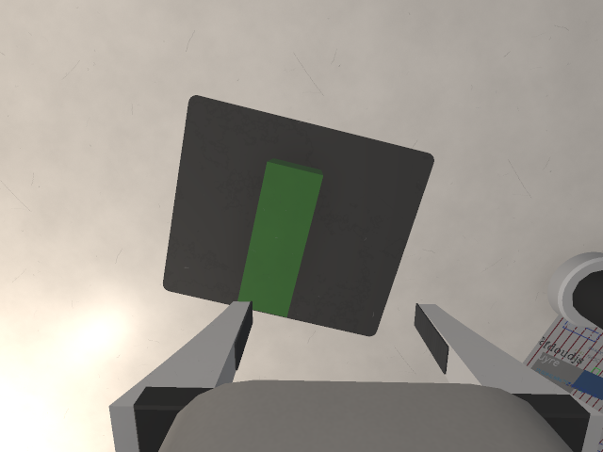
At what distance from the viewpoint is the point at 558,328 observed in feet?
3.677

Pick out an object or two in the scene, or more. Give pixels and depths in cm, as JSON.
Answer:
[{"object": "block", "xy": [279, 235], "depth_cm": 33.1}]

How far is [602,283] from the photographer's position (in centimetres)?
35.3

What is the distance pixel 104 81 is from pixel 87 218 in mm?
158

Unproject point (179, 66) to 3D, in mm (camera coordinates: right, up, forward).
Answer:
(-128, 168, 347)

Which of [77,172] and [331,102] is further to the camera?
[77,172]

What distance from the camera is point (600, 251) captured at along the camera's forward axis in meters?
0.387

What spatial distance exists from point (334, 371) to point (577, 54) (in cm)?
44.9

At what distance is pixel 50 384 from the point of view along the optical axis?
0.454 m

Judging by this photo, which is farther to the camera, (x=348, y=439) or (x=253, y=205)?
(x=253, y=205)

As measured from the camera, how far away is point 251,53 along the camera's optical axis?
1.122 ft

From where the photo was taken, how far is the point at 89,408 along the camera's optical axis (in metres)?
0.463

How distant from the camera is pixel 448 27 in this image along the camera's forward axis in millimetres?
332

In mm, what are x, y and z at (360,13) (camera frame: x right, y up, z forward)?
(59, 213, 331)

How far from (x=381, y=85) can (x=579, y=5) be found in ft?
0.667

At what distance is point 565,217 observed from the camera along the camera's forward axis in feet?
1.240

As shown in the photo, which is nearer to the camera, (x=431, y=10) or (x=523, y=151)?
(x=431, y=10)

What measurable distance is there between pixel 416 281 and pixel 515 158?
175mm
